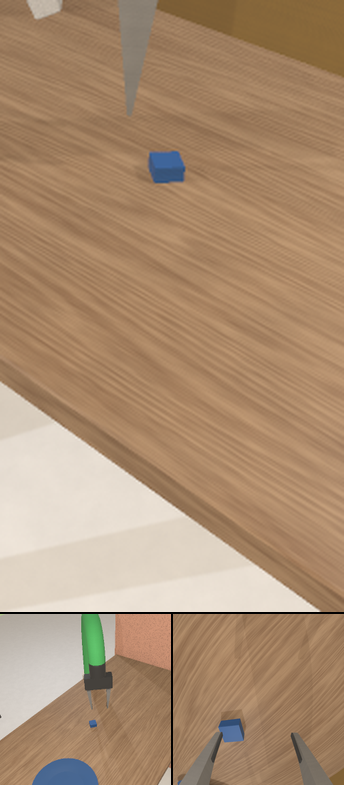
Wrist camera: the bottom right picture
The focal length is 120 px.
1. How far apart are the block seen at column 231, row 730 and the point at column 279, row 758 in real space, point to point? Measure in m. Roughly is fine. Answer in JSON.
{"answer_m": 0.12}
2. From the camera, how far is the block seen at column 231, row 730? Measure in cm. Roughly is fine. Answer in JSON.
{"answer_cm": 16}
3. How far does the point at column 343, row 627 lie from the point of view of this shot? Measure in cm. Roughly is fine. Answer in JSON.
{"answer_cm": 12}
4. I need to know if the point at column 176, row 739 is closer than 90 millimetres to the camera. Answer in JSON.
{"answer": false}
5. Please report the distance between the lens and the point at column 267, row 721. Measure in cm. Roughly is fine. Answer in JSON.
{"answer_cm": 18}
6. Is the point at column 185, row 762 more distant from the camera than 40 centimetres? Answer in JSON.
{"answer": false}
